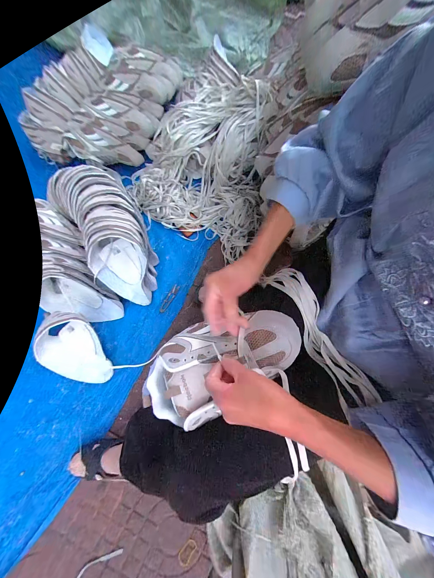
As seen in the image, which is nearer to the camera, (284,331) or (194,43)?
(284,331)

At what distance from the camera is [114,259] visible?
589mm

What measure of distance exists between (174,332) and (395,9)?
28.90 inches

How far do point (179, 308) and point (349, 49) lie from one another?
64.4 cm

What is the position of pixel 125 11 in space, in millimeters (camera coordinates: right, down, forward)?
(-347, -1057, 772)

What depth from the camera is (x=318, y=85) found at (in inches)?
14.02

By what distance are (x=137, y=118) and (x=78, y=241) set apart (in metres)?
0.43

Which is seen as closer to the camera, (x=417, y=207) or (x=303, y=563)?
(x=417, y=207)

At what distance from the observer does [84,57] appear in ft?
2.16

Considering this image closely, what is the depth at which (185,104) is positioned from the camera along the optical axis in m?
0.62

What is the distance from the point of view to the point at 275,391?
223 millimetres

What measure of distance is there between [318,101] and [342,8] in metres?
0.10

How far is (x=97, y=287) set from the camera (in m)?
0.60

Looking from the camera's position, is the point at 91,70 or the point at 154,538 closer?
the point at 154,538

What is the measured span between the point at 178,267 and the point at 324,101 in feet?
1.75

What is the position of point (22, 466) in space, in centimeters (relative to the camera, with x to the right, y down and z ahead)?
(-54.0, 49.4, 56.4)

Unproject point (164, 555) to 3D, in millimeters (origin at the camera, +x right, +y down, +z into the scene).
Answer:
(-137, 692, 527)

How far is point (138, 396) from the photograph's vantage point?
620mm

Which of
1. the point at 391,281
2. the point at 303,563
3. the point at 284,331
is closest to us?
the point at 391,281

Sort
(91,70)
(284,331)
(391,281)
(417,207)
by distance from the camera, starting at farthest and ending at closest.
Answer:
(91,70) > (284,331) > (391,281) > (417,207)

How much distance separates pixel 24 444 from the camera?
0.58m

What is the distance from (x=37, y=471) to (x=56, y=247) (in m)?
0.62

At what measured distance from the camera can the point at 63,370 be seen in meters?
0.58
